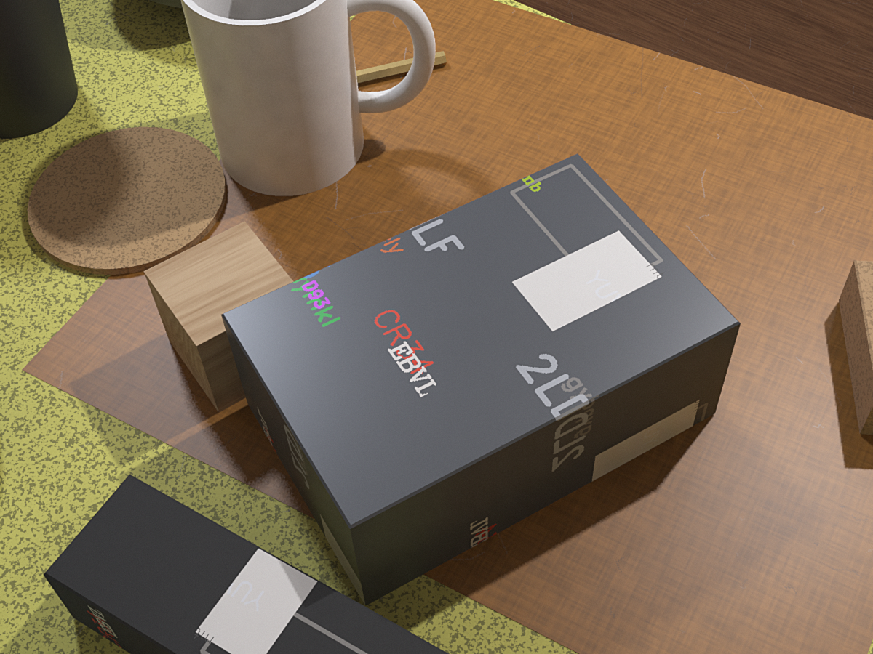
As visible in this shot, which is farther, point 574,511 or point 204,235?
point 204,235

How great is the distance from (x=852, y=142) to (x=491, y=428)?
270mm

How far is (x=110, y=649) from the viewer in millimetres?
407

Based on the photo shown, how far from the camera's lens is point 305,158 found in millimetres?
522

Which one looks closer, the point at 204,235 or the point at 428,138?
the point at 204,235

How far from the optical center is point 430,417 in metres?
0.389

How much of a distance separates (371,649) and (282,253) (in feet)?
0.685

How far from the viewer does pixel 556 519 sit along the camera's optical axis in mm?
431

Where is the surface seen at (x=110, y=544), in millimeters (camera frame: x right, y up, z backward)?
(-110, -74, -391)

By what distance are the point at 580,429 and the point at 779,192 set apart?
19.2 centimetres

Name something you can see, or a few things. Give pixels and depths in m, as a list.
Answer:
- box [478, 369]: 0.401 m
- mug [294, 86]: 0.489 m

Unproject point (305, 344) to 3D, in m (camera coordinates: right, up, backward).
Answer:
(-0.047, -0.006, -0.410)

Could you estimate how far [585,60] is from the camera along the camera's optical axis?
590 millimetres

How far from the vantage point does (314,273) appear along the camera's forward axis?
43.0 cm

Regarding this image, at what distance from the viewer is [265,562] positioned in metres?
0.385

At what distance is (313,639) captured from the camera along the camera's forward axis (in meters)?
0.368

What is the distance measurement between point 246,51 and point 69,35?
0.631 ft

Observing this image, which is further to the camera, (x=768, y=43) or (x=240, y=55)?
(x=768, y=43)
